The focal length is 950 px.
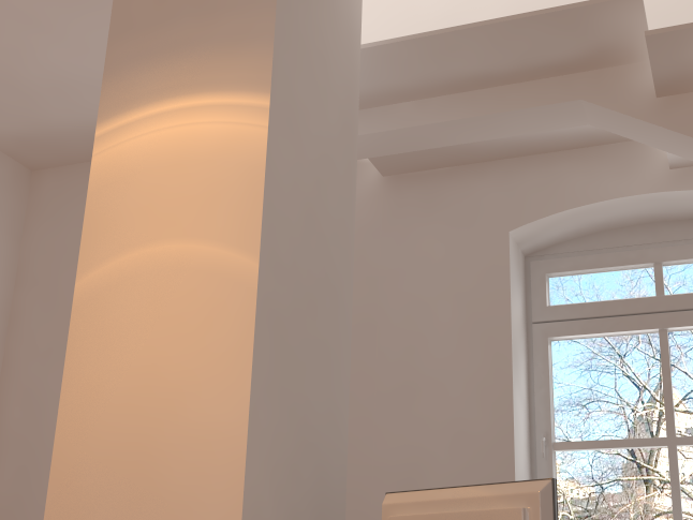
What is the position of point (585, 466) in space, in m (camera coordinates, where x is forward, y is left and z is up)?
(6.07, -1.55, -1.34)

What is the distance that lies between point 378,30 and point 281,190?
8.57 ft

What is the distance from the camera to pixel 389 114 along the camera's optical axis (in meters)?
4.24

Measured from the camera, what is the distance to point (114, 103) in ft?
10.3

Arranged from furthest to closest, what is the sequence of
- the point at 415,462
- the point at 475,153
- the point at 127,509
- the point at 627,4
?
the point at 475,153, the point at 415,462, the point at 627,4, the point at 127,509

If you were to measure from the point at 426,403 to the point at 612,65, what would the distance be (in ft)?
5.63

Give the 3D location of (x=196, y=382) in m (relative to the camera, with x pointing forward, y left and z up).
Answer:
(2.67, 0.42, -0.34)

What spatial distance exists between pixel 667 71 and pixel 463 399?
170 centimetres

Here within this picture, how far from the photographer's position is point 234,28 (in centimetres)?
307

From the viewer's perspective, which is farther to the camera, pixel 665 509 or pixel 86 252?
pixel 665 509

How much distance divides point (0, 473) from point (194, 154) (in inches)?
120

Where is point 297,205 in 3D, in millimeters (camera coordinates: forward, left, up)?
(3014, 153, 172)

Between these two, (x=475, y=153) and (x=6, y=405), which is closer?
(x=475, y=153)

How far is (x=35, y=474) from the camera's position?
202 inches

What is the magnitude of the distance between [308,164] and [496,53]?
45.2 inches

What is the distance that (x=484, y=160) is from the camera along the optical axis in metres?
4.72

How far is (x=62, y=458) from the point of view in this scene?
2748 mm

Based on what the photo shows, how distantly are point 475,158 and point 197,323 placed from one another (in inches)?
92.2

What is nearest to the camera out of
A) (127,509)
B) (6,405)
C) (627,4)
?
(127,509)

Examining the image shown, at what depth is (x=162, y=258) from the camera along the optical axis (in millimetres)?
2858

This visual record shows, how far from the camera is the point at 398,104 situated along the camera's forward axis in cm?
424

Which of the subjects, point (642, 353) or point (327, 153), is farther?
point (642, 353)

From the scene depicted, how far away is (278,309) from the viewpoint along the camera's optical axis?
9.20 ft
